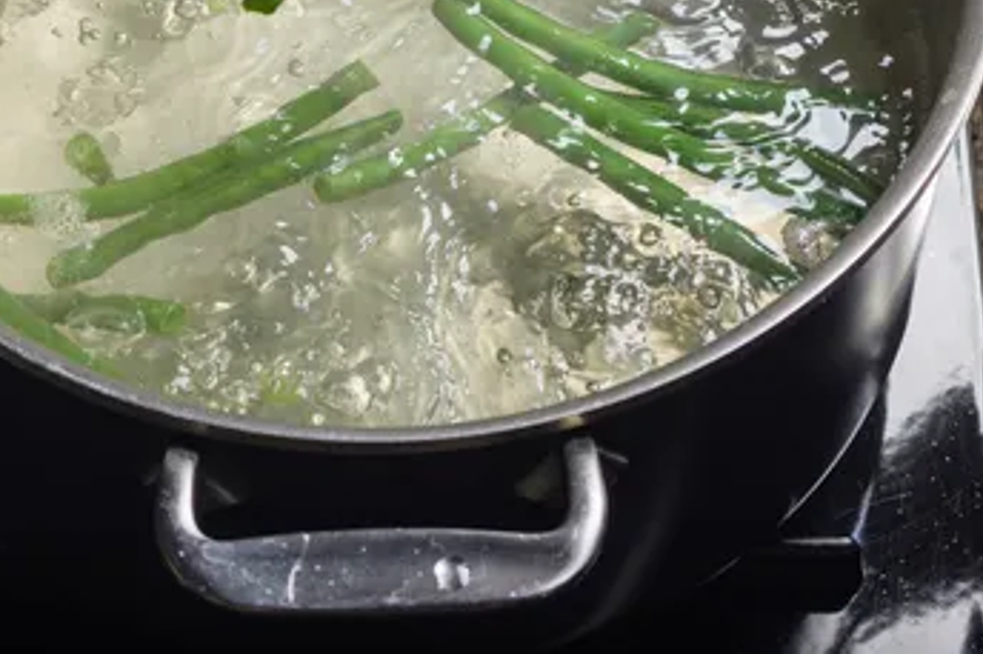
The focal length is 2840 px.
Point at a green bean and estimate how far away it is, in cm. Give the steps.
Pixel: (632, 118)
Opposite edges: (432, 9), (855, 215)
Apparent size = sqrt((855 - 432)^2 + (215 - 9)^2) = 470 px
Real size: about 11.1 cm
Depth = focal length * real size / apparent size = 2840 * 11.1 / 470 = 67.1 cm
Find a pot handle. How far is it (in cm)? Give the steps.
Pixel: (381, 552)
Opposite edges: (164, 558), (598, 546)
Apparent size = sqrt((598 - 164)^2 + (558 - 546)^2) = 434 px
Real size: about 8.3 cm
Depth = focal length * real size / apparent size = 2840 * 8.3 / 434 = 54.3 cm
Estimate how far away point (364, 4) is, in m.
0.70
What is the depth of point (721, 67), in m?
0.69
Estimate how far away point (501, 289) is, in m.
0.66
